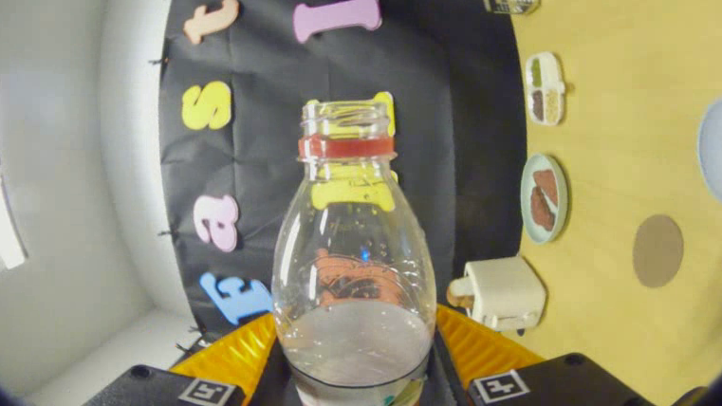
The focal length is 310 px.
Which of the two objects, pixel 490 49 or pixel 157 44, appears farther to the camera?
pixel 157 44

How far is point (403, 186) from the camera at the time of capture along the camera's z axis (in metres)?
0.797

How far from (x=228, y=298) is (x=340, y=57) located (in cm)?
104.7

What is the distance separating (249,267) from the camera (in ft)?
3.332

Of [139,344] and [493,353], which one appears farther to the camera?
[139,344]

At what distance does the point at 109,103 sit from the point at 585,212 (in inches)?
74.01

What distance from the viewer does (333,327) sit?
9.7 centimetres

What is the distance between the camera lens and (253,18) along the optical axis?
2.697 feet

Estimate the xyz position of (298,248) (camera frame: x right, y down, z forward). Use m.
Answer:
(-0.020, 0.017, 0.100)

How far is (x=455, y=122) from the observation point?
72.8 cm

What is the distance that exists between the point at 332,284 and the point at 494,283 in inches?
20.62

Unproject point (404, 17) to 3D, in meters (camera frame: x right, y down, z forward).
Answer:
(0.125, -0.583, 0.709)

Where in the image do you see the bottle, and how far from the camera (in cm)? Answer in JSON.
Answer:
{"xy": [353, 277], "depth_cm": 9.7}

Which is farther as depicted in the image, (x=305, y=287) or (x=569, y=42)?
(x=569, y=42)

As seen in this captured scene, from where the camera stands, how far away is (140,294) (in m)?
1.468

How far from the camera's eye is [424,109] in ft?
2.447

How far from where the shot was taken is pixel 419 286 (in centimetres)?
10.3

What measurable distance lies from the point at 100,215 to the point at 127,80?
32.29 inches
